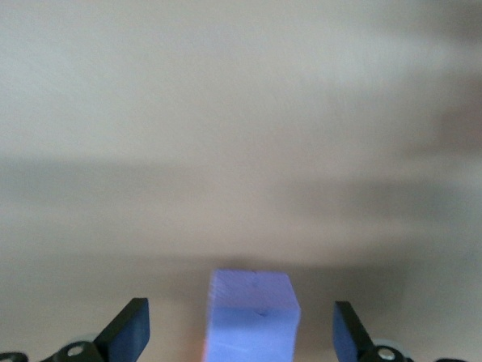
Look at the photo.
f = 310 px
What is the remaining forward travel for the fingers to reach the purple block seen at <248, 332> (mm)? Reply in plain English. The forward offset of the purple block seen at <248, 332> from the gripper's fingertips along the gripper's axis is 25 mm.
